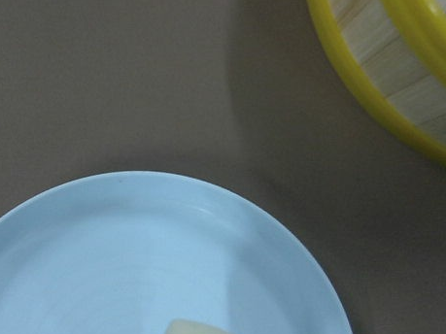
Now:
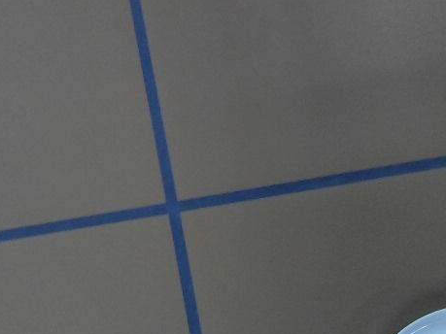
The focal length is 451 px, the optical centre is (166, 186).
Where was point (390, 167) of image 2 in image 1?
out of view
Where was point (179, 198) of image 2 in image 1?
out of view
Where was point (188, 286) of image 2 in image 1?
out of view
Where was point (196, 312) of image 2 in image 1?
out of view
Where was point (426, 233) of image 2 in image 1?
[133, 60]
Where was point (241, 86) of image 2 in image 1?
out of view
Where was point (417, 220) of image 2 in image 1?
[123, 38]
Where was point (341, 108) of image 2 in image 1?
out of view
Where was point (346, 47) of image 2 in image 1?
out of view
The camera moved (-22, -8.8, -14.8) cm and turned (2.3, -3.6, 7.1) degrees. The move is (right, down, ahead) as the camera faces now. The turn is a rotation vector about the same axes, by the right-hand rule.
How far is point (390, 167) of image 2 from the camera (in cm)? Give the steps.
Same point in image 1: out of view, so can't triangulate
Depth by eye ~ 37.4 cm
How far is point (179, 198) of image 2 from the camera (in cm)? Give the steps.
Same point in image 1: out of view, so can't triangulate
Depth by eye ~ 38.1 cm
